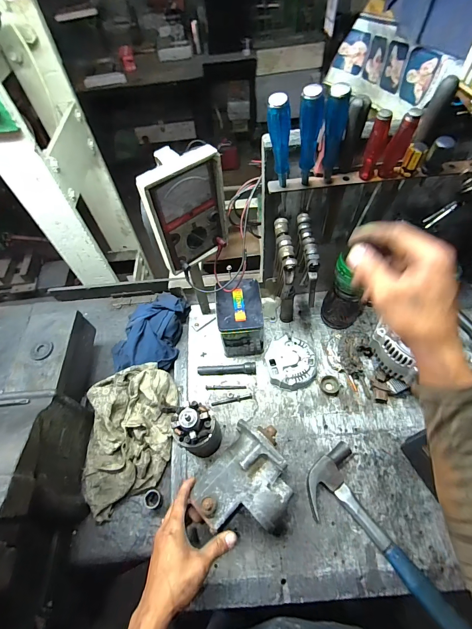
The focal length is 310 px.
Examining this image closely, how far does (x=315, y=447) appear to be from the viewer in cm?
60.0

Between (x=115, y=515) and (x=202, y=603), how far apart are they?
0.696 ft

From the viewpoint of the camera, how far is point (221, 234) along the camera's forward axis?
550 millimetres

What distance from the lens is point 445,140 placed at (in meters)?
0.429

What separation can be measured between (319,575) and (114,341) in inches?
25.91

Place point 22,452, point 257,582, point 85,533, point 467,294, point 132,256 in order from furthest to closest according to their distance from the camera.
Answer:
point 132,256
point 467,294
point 85,533
point 257,582
point 22,452

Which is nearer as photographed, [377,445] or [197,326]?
[377,445]

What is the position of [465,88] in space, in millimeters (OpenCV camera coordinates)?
(315, -310, 424)

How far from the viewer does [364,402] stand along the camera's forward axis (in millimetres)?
637

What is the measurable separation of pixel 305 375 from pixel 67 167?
0.750 m

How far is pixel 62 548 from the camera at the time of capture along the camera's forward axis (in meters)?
0.539

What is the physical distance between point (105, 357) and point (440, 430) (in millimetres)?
734

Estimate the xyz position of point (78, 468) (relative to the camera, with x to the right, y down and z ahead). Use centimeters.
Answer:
(-29.3, 28.6, 57.6)

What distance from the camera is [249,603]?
19.05 inches

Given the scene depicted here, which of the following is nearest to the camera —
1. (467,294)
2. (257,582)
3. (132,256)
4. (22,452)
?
(22,452)

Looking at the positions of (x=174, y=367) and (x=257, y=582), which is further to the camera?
(x=174, y=367)

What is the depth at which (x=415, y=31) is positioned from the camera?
66.2 centimetres

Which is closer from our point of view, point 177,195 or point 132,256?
point 177,195

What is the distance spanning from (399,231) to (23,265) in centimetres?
123.6

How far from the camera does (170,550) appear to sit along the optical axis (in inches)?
16.54

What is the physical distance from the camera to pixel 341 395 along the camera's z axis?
2.133 ft

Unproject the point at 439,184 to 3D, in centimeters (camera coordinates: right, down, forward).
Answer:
(35.7, -22.8, 54.4)
